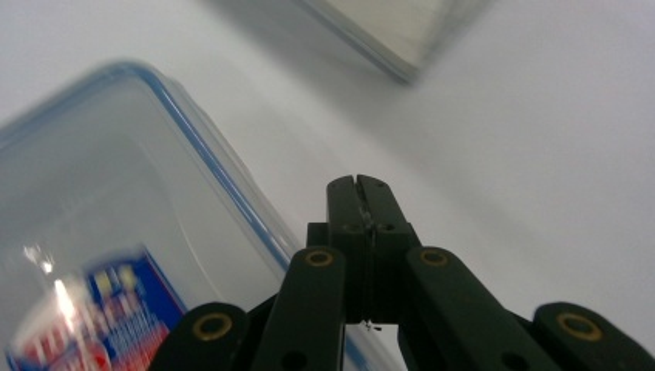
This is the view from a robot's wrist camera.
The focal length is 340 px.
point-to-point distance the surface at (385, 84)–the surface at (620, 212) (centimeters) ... 15.0
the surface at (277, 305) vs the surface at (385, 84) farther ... surface at (385, 84)
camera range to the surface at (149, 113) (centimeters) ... 20.4
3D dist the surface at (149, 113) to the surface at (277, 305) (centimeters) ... 18.7
